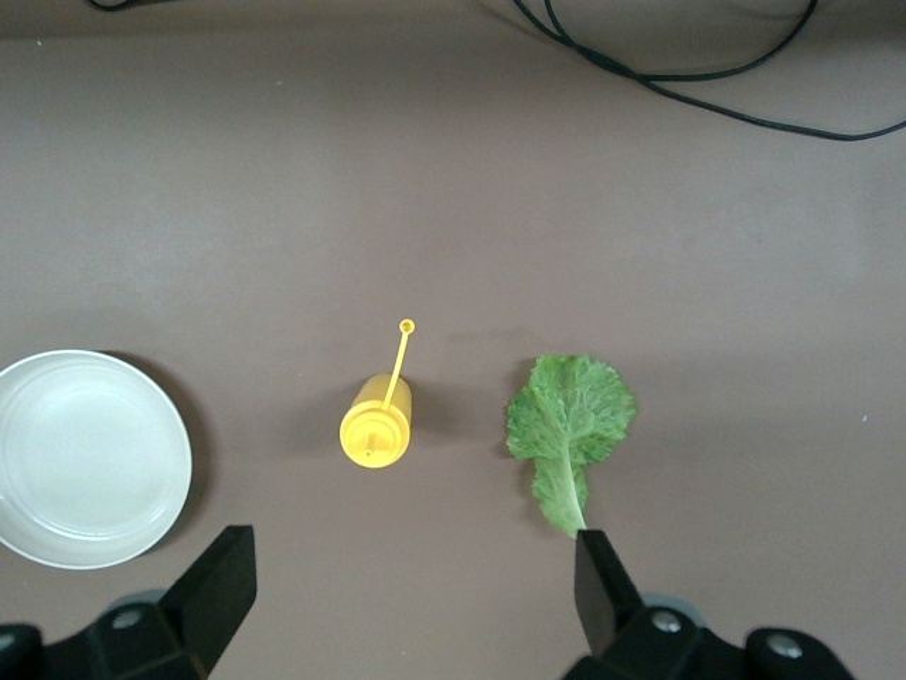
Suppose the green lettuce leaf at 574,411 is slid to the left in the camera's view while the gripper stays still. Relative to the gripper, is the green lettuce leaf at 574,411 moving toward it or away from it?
toward it

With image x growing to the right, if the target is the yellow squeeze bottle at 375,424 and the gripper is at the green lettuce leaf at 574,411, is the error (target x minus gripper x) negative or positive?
negative

